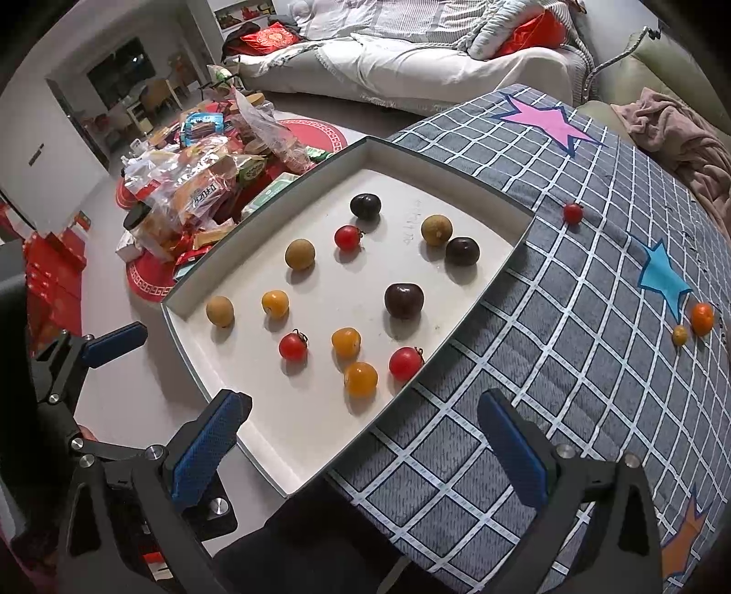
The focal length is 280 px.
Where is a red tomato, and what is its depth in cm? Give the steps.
Pixel: (407, 359)
Opposite edges: (393, 377), (416, 348)
Span in pixels = sqrt((416 - 393)**2 + (377 - 348)**2) = 37 px
Real span ~ 2.4 cm
Depth = focal length * real span / span in pixels = 280 * 2.4 / 37 = 18.2 cm
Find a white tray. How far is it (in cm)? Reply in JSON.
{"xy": [303, 419], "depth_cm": 19.0}
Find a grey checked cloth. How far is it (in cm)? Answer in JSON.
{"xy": [564, 332], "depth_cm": 18.5}
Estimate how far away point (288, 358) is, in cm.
20.0
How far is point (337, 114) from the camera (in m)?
1.422
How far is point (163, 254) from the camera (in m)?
0.543
